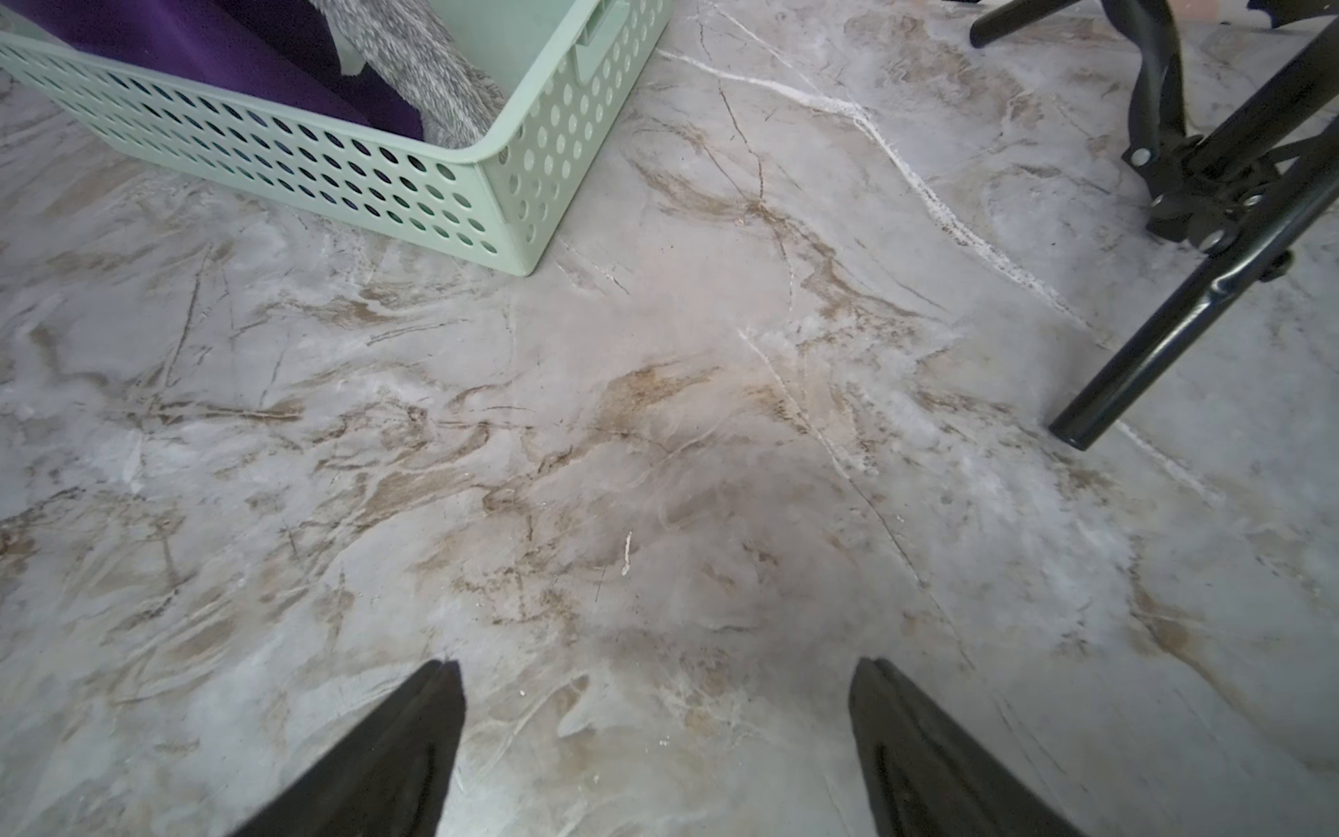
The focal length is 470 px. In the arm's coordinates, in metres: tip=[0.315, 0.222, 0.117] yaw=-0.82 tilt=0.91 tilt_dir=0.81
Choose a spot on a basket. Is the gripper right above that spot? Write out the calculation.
Basket: pixel (476, 201)
Where the gripper would land: (680, 668)
Offset right in the picture: about -0.087 m
Offset up in the picture: about 0.172 m
Picture right, in the arm's axes = (cos(yaw), sin(yaw)) = (cos(-0.82), sin(-0.82)) = (0.682, -0.731)
Picture up, in the arm's axes = (-sin(yaw), cos(yaw)) = (0.731, 0.682)
Move = offset right * picture right + offset up * picture up = -0.087 * (0.682, -0.731) + 0.172 * (0.731, 0.682) = (0.066, 0.181) m
New position = tip + move = (0.315, 0.222) + (0.066, 0.181) = (0.381, 0.403) m
Length of the move = sqrt(0.066^2 + 0.181^2) = 0.193 m
Lined up (within 0.02 m)? 0.193 >= 0.02, so no
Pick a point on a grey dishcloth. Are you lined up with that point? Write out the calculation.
Grey dishcloth: pixel (397, 33)
Where the gripper would land: (680, 668)
Offset right in the picture: about -0.127 m
Offset up in the picture: about 0.249 m
Picture right, in the arm's axes = (cos(yaw), sin(yaw)) = (cos(-0.82), sin(-0.82)) = (0.682, -0.731)
Picture up, in the arm's axes = (-sin(yaw), cos(yaw)) = (0.731, 0.682)
Move = offset right * picture right + offset up * picture up = -0.127 * (0.682, -0.731) + 0.249 * (0.731, 0.682) = (0.095, 0.263) m
New position = tip + move = (0.315, 0.222) + (0.095, 0.263) = (0.410, 0.485) m
Length of the move = sqrt(0.095^2 + 0.263^2) = 0.280 m
Lined up (within 0.02 m)? 0.280 >= 0.02, so no
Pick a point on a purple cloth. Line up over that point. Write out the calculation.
Purple cloth: pixel (262, 59)
Where the gripper would land: (680, 668)
Offset right in the picture: about -0.194 m
Offset up in the picture: about 0.242 m
Picture right, in the arm's axes = (cos(yaw), sin(yaw)) = (cos(-0.82), sin(-0.82)) = (0.682, -0.731)
Picture up, in the arm's axes = (-sin(yaw), cos(yaw)) = (0.731, 0.682)
Move = offset right * picture right + offset up * picture up = -0.194 * (0.682, -0.731) + 0.242 * (0.731, 0.682) = (0.045, 0.307) m
New position = tip + move = (0.315, 0.222) + (0.045, 0.307) = (0.360, 0.529) m
Length of the move = sqrt(0.045^2 + 0.307^2) = 0.310 m
Lined up already (within 0.02 m)? 0.310 >= 0.02, so no
